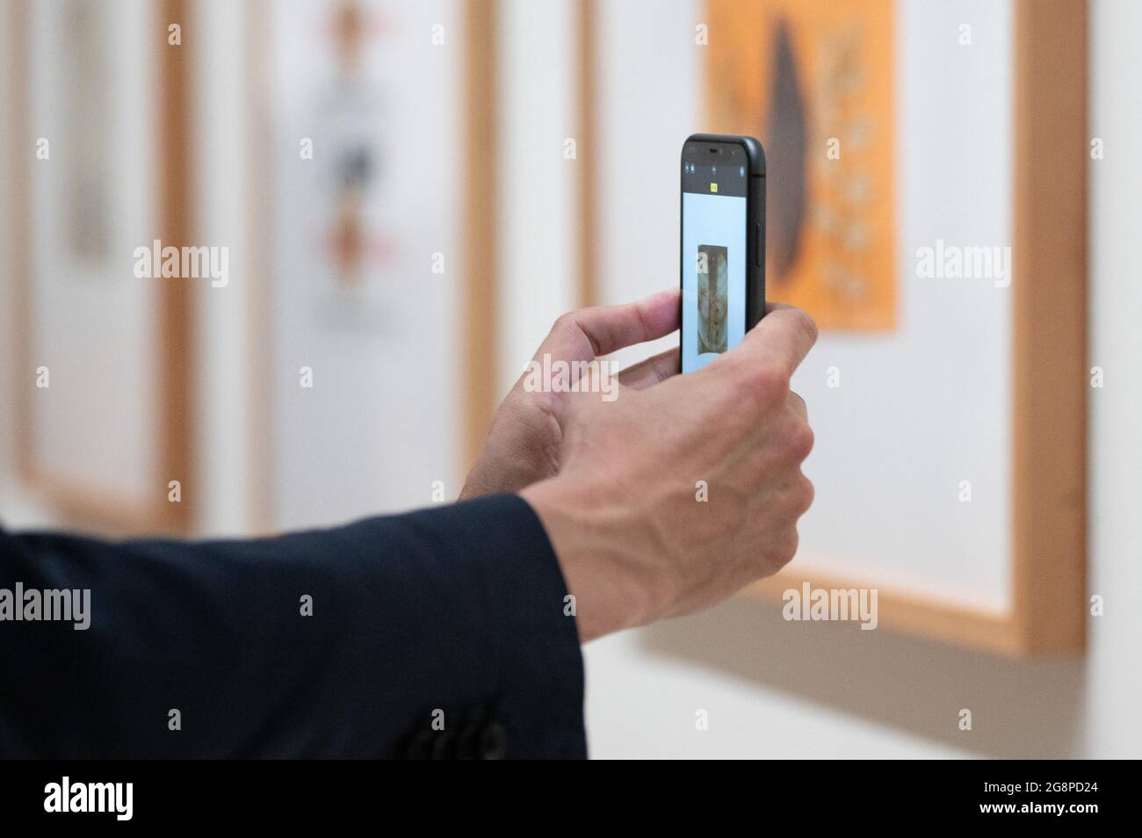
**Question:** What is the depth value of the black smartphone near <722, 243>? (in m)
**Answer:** 1.098 metres.

